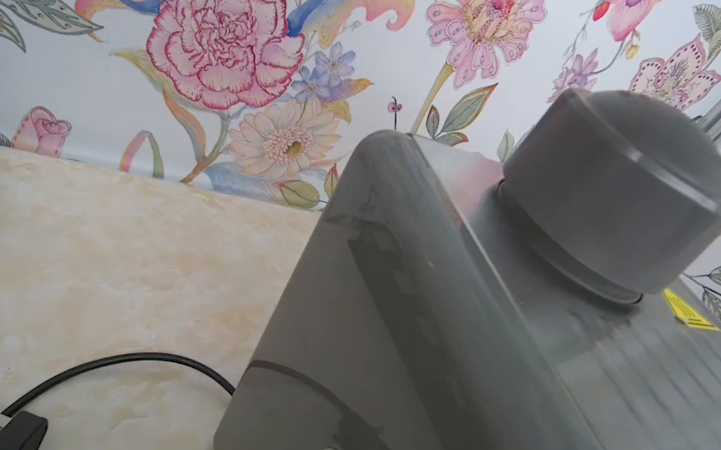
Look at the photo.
camera depth of the surface at (366, 183): 182 mm.
camera range to the grey coffee machine at (494, 410): 111 mm.
straight-line distance the grey coffee machine at (494, 410) to the surface at (496, 438): 6 mm.
camera range to the surface at (496, 438): 108 mm.
the surface at (30, 408) z-depth: 292 mm.
viewer distance to the surface at (291, 92): 555 mm.
the surface at (481, 120) camera distance: 671 mm.
